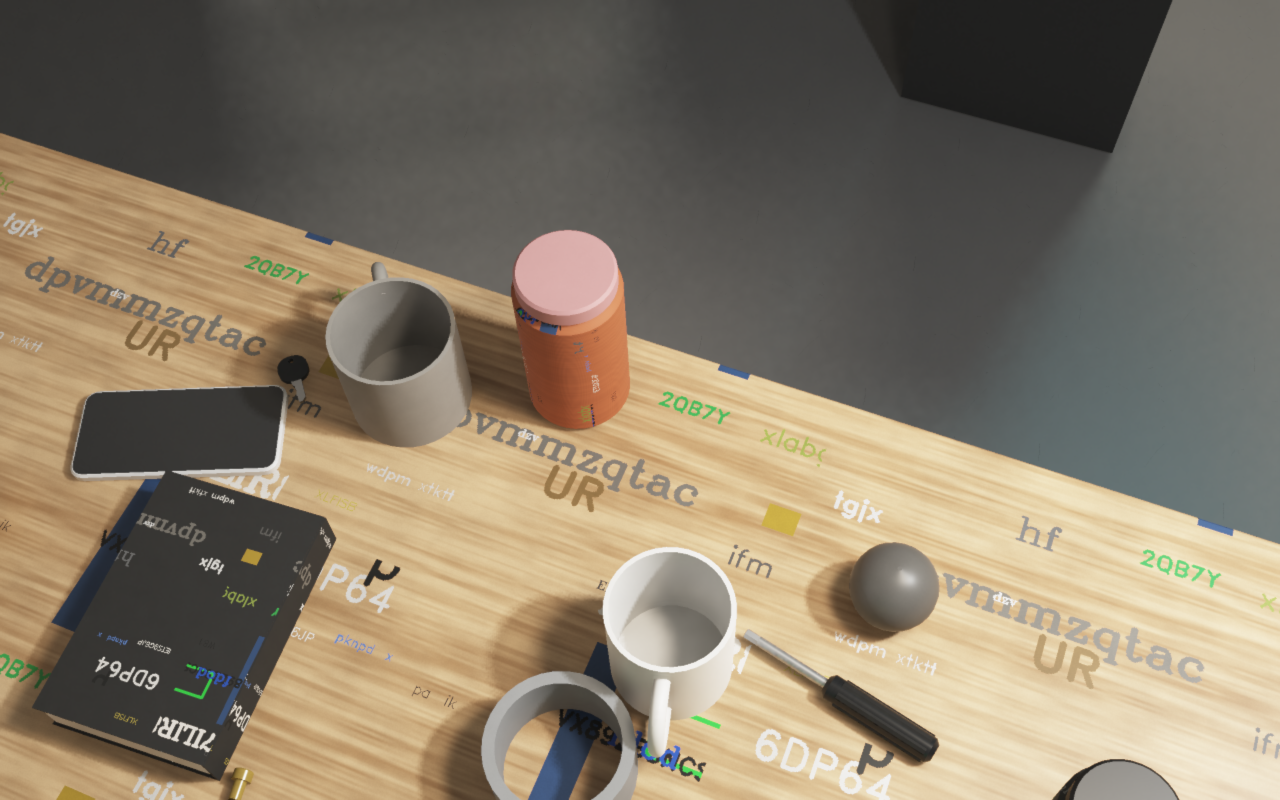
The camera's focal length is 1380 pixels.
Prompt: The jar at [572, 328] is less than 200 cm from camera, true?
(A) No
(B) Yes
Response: B

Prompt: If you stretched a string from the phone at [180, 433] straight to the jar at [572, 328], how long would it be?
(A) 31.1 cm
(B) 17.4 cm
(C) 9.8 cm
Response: A

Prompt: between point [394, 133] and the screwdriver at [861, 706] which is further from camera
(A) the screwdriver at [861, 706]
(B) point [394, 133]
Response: B

